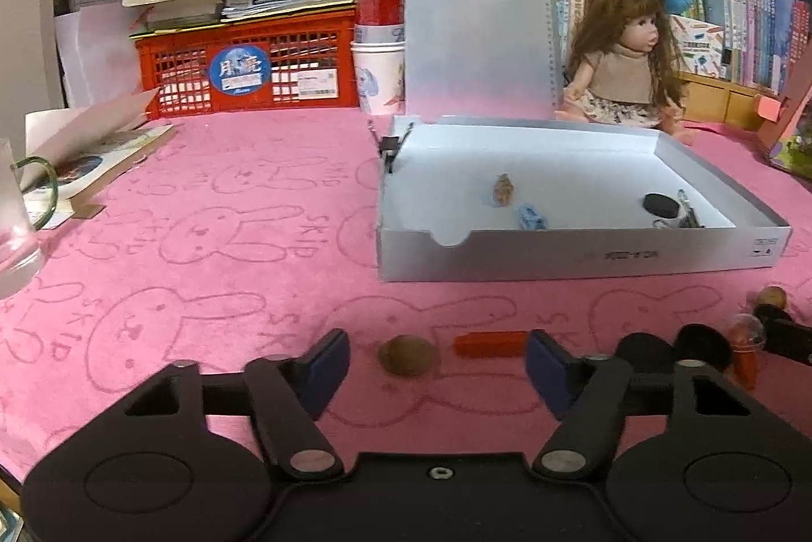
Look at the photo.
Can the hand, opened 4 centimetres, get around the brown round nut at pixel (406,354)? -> Yes.
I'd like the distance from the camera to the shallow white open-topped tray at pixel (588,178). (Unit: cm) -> It's about 38 centimetres away.
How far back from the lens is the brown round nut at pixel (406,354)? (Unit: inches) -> I'd estimate 7 inches.
